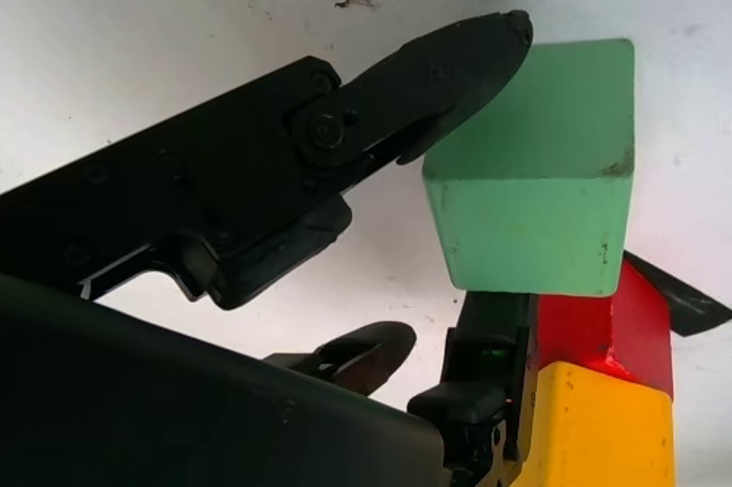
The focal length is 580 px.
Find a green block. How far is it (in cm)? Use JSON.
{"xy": [527, 184], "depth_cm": 12.4}
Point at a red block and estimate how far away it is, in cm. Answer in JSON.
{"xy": [615, 336], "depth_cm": 19.2}
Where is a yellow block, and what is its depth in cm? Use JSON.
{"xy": [596, 483], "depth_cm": 17.6}
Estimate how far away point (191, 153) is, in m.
0.078
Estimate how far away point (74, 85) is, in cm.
20.3
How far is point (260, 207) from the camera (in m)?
0.083
